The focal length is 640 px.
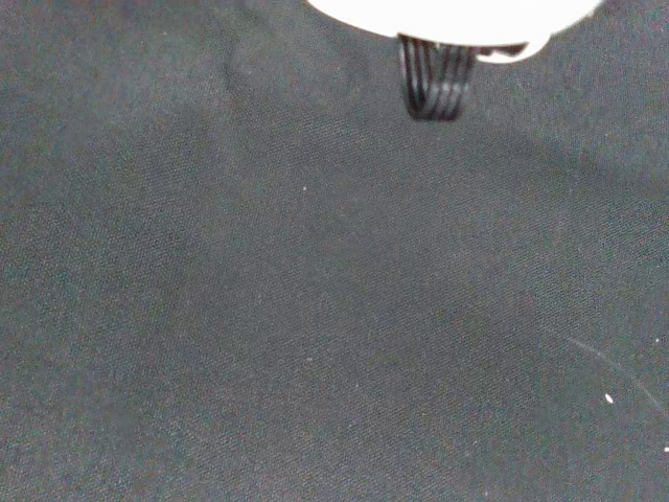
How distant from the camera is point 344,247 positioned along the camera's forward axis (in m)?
0.18

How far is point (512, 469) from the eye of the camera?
0.18m

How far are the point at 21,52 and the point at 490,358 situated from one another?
151 mm

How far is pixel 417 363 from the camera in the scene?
0.18 meters

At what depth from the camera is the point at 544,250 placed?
19.8 centimetres

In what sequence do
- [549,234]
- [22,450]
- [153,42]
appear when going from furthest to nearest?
[549,234], [153,42], [22,450]

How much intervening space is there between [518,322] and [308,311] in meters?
0.07

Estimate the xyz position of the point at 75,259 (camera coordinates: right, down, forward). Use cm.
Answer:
(-6.5, 0.2, 15.9)

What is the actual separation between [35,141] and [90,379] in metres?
0.06

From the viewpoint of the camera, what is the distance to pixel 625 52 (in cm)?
22.1

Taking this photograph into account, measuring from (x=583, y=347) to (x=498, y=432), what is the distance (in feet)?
0.13

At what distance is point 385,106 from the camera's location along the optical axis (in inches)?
7.54

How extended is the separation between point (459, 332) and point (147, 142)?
0.10 meters

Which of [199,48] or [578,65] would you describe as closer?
[199,48]

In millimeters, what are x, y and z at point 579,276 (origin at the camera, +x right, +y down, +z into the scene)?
(75, 8, 200)

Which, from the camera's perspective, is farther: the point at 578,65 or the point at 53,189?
the point at 578,65

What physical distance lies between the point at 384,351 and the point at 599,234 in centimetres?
8.3

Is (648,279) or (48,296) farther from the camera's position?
(648,279)

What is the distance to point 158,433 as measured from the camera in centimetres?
15.8

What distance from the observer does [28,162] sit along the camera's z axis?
6.32 inches

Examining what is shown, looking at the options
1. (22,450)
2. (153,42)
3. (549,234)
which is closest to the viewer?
(22,450)

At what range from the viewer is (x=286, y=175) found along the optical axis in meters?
0.18

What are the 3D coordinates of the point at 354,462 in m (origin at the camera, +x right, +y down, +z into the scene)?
(0.005, 0.056, 0.170)
